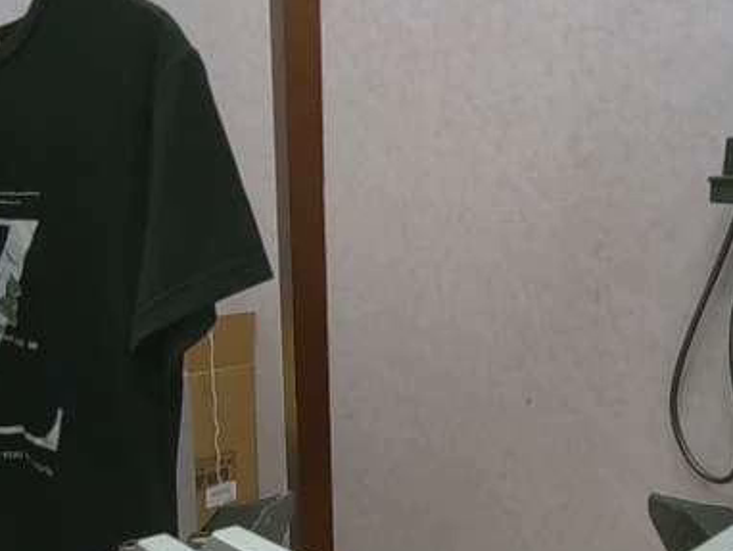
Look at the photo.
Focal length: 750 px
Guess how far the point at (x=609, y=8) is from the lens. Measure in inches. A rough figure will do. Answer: 53 in.
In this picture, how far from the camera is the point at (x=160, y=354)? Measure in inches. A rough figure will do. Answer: 22 in.
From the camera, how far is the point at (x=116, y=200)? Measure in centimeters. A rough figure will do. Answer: 55 cm.
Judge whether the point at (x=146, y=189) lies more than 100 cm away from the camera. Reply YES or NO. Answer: NO.
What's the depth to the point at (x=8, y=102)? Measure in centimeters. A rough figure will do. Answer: 58 cm.
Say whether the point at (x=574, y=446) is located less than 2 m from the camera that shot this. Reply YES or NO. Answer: YES.
